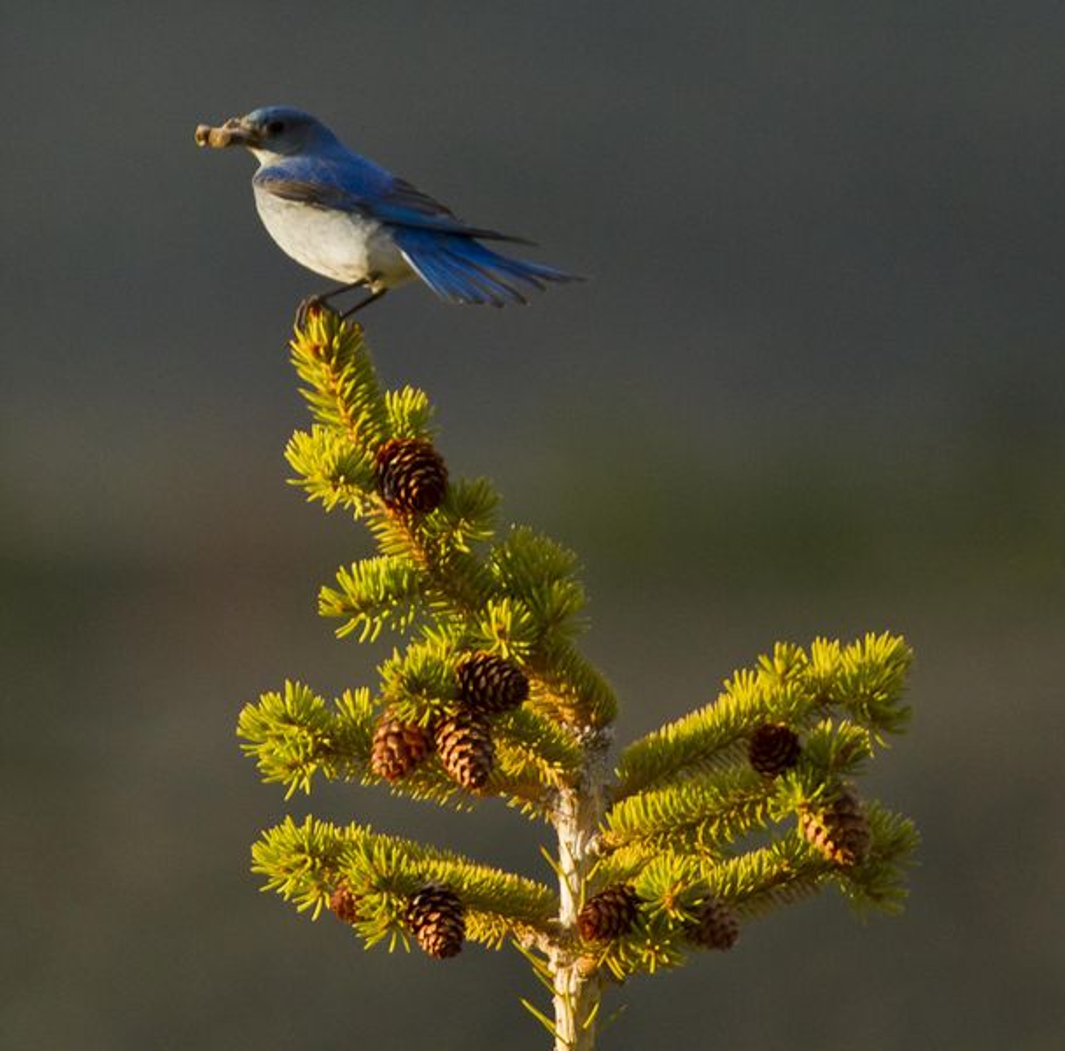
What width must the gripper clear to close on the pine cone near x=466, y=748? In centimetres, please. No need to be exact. 2
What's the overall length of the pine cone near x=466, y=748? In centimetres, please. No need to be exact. 3
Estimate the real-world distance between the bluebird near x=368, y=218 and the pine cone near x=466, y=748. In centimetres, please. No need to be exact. 37
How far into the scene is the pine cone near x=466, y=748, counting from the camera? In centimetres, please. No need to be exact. 87
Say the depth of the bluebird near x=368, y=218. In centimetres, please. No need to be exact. 115
